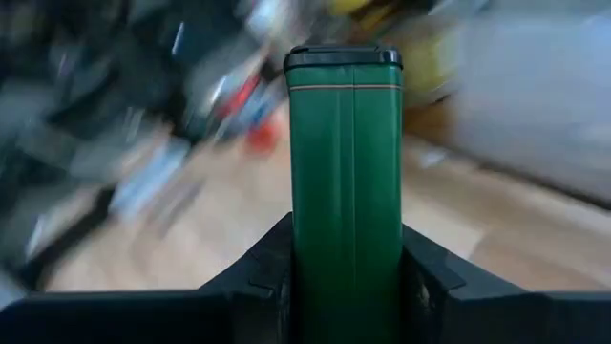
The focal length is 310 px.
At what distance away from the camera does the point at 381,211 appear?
2.89 inches

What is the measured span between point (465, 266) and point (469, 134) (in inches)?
14.42

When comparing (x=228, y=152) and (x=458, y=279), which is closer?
(x=458, y=279)

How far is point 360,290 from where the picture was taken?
0.074 meters

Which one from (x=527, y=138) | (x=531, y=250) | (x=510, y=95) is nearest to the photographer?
(x=531, y=250)

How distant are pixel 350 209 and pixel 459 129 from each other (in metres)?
0.377

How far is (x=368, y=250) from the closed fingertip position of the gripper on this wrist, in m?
0.036

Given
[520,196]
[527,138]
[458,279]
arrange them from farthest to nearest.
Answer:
[527,138], [520,196], [458,279]

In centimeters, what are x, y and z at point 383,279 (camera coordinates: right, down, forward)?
(1.7, 2.5, 7.4)

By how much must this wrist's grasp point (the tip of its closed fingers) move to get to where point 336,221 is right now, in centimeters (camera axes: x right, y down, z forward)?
(-0.5, -0.7, -3.6)

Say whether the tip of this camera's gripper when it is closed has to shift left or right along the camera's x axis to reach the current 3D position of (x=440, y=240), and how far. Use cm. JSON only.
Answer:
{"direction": "right", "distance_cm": 12.1}

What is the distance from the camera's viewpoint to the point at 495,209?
31.6 centimetres

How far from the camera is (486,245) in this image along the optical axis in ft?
0.974

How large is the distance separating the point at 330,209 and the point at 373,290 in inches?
0.86

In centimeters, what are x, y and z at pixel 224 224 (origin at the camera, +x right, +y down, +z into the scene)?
(-12.3, 7.1, 43.7)

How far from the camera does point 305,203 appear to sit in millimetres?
74

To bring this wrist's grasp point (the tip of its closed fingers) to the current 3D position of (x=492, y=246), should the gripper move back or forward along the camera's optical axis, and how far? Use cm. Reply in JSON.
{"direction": "forward", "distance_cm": 18.5}

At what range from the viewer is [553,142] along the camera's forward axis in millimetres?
342

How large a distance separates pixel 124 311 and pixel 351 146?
54 mm

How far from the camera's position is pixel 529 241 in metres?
0.285

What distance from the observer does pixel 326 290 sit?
74 millimetres

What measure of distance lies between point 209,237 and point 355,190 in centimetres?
39.7

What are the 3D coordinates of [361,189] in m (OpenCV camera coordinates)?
(0.012, 0.004, 0.073)

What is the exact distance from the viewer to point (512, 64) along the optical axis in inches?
17.20

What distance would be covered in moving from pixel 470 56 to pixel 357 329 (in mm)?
513

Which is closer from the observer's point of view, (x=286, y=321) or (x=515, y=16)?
(x=286, y=321)
